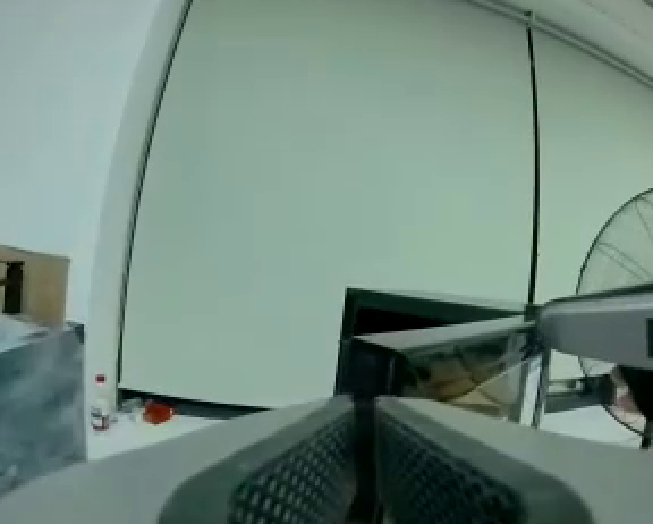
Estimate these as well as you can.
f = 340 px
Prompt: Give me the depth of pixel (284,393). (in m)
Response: 1.321 metres

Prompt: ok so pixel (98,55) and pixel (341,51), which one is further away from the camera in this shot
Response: Pixel (341,51)

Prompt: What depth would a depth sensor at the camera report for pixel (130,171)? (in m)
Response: 1.186 metres

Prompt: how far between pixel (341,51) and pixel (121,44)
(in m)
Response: 0.912 metres

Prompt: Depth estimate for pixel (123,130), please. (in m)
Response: 1.089 metres

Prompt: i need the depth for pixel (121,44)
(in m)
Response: 1.048 metres

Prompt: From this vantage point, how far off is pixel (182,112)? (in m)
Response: 1.274 metres

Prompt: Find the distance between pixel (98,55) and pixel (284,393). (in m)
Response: 1.474 metres

